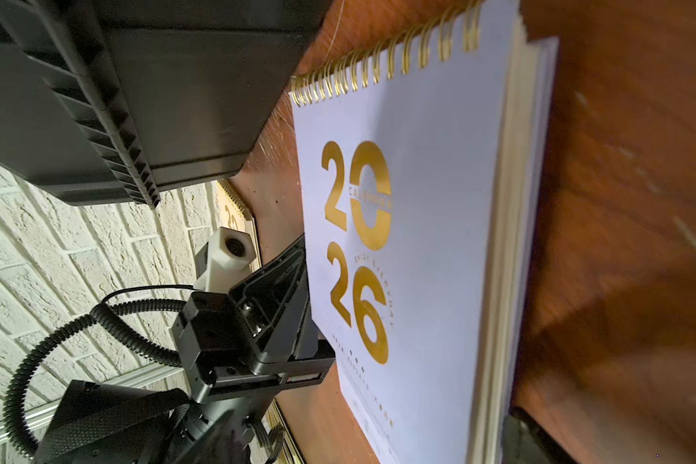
Up or down in the image to point at the cream calendar? Reply in plain English. That's a move up.
Is the cream calendar to your left, gripper-wise? Write 1 for yes and 0 for no. 0
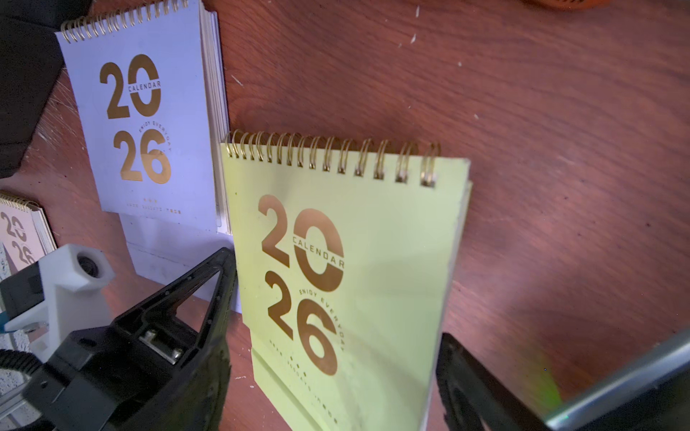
Up or down in the image to point at the lime green calendar? Reply in plain English. That's a move up.
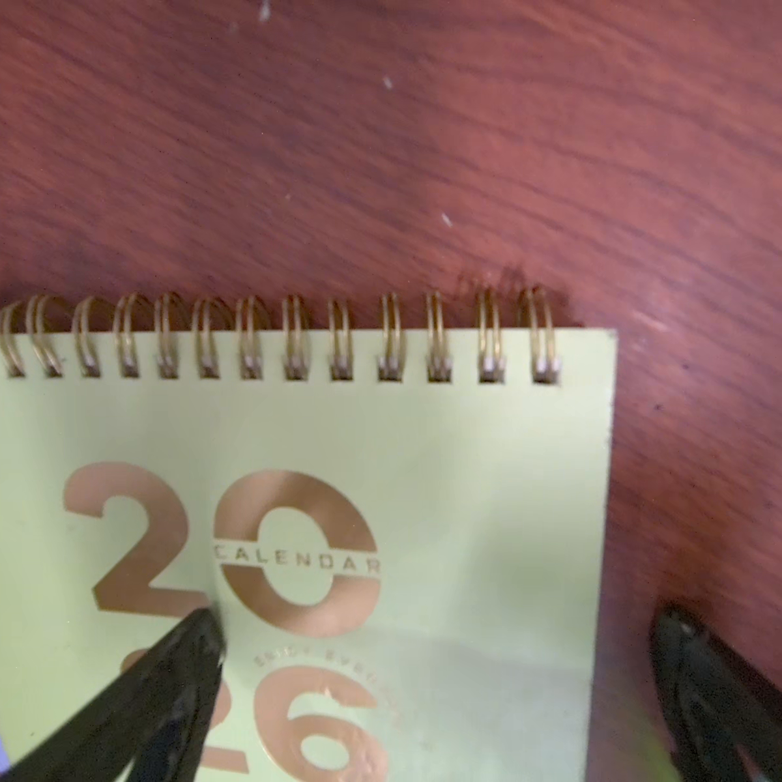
Up or down in the image to point at the lime green calendar? Reply in plain English. That's a move up.
